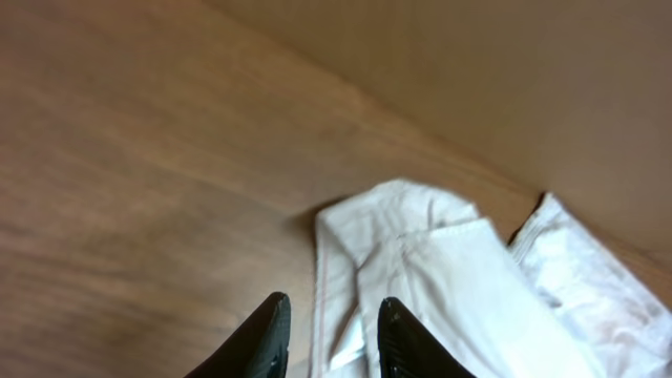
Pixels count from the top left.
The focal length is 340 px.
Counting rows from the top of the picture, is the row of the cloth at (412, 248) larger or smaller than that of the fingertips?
smaller
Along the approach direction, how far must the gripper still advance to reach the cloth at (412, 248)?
19.5 cm
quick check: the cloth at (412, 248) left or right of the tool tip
right
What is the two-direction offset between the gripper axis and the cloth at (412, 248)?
right 7.1 cm; down 11.9 cm
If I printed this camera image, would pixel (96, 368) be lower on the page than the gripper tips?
yes
